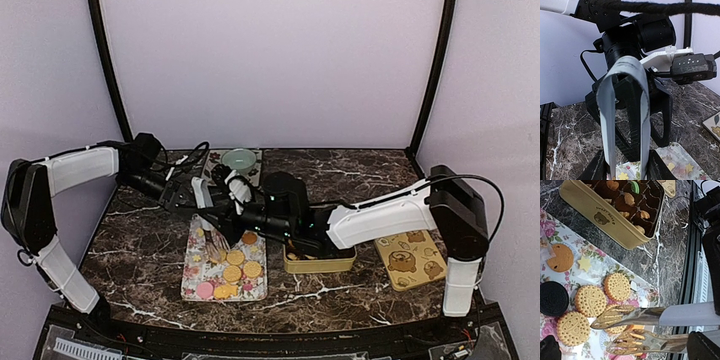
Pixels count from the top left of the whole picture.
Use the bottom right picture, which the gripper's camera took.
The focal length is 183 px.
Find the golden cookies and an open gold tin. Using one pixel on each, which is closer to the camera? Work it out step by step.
Golden cookies: pixel (590, 300), depth ≈ 24.8 cm
Open gold tin: pixel (594, 199), depth ≈ 27.7 cm
Compare the depths: 24.8 < 27.7
Closer to the camera: golden cookies
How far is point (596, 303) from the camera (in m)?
0.251
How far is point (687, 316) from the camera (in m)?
0.101
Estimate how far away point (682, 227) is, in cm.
51.9
